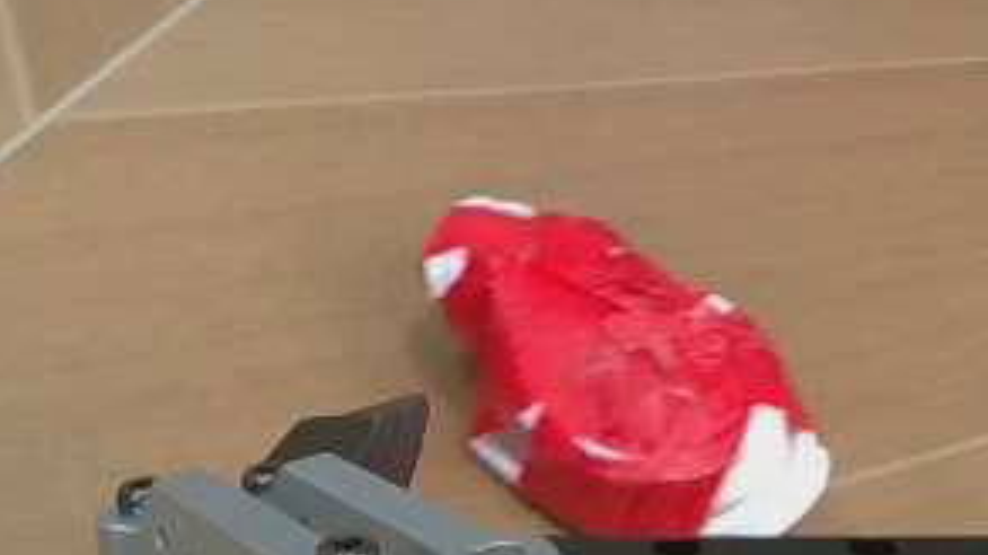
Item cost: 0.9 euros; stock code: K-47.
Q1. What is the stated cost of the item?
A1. The stated cost of the item is 0.9 euros.

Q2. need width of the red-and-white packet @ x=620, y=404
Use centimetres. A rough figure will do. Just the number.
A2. 5

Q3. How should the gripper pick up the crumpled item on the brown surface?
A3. Gently, by pinching a raised fold.

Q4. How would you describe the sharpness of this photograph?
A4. The photograph is rather blurry and lacks fine detail.

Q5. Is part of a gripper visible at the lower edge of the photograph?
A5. Yes, it is.

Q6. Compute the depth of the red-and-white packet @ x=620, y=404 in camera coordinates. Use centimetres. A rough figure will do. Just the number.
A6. 25

